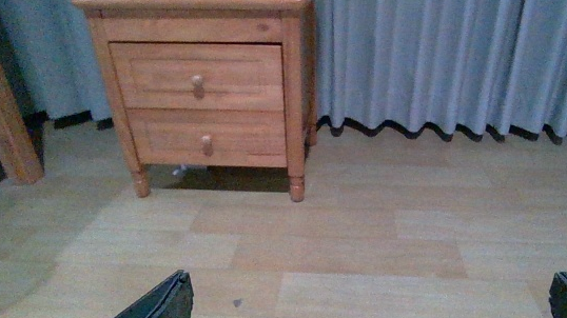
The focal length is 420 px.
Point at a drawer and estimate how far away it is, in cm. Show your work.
Location: (161, 76)
Endpoints: (118, 75), (282, 78)
Size in the image = sqrt((282 - 118)**2 + (78 - 75)**2) = 164 px
Actual size ~ 36.6 cm
Depth = focal length * actual size / size in the image = 420 * 36.6 / 164 = 93.7 cm
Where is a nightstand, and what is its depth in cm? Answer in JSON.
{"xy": [209, 63], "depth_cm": 89.2}
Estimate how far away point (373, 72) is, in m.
1.111
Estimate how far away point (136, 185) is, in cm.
107.7
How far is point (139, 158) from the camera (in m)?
1.034
